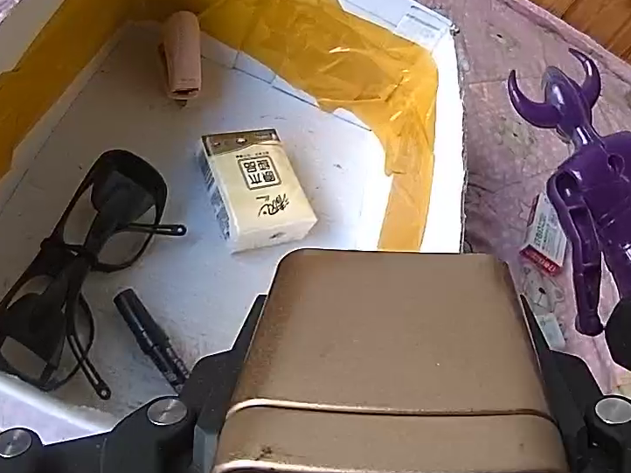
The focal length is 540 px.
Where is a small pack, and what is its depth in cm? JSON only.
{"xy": [260, 191], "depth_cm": 31.8}
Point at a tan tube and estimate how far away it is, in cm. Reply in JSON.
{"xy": [183, 52], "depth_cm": 34.7}
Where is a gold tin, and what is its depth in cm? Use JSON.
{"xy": [391, 397], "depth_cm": 6.8}
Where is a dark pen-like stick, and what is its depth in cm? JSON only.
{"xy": [148, 331], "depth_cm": 24.5}
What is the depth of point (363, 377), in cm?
7.2
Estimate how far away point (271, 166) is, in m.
0.33
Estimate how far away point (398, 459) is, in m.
0.06
